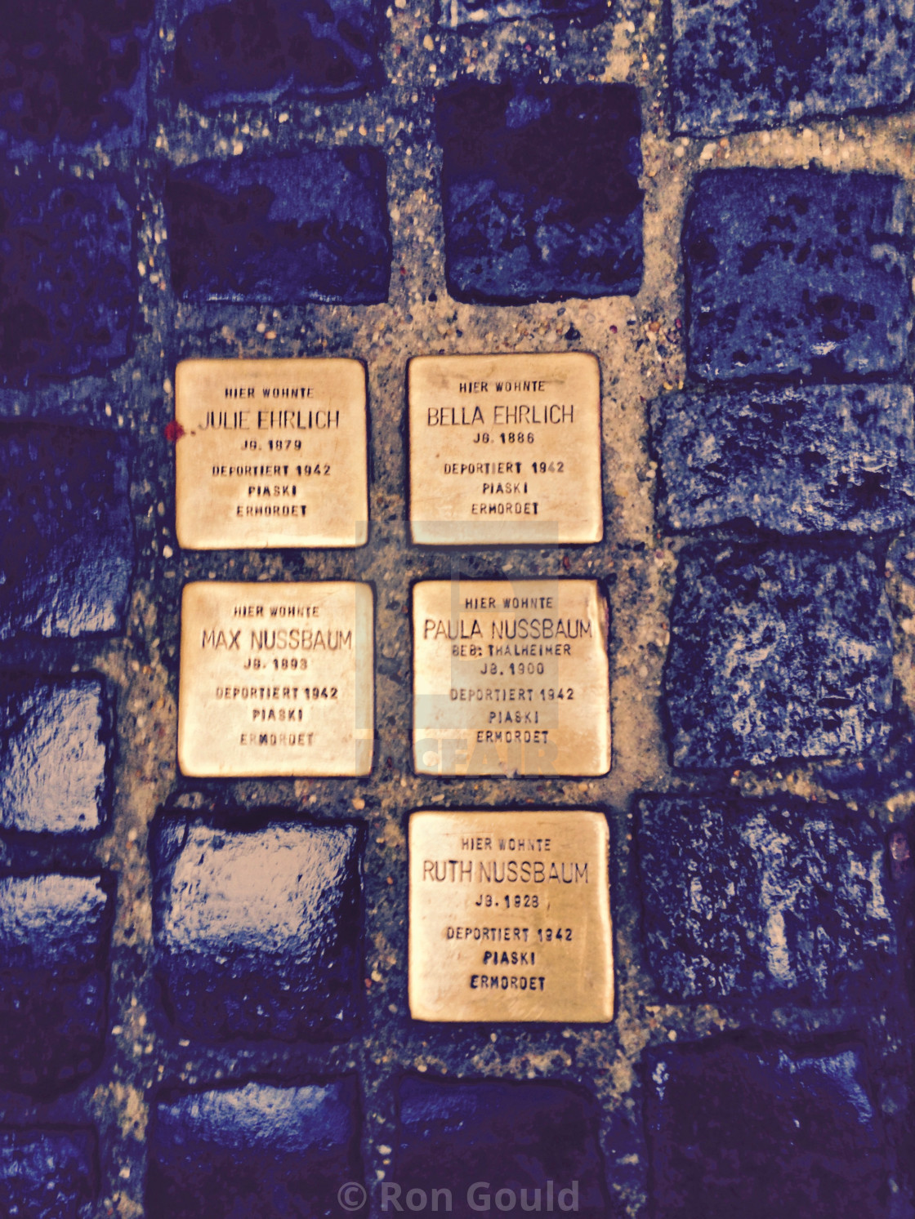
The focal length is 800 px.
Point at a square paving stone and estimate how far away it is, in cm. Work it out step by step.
Position in the image: (763, 899)
Edge pixels: (640, 867), (894, 932)
Size in the image = sqrt((894 - 640)^2 + (932 - 867)^2) = 262 px
Real size ≈ 12.2 cm
Depth = focal length * real size / size in the image = 800 * 12.2 / 262 = 37.3 cm
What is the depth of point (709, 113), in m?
0.37
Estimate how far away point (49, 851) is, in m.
0.39
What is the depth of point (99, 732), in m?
0.39
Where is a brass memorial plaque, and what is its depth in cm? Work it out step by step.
Position in the image: (510, 917)
Edge pixels: (481, 812), (537, 1019)
Size in the image = sqrt((537 - 481)^2 + (1019 - 812)^2) = 214 px
Real size ≈ 10.0 cm
Depth = focal length * real size / size in the image = 800 * 10.0 / 214 = 37.4 cm
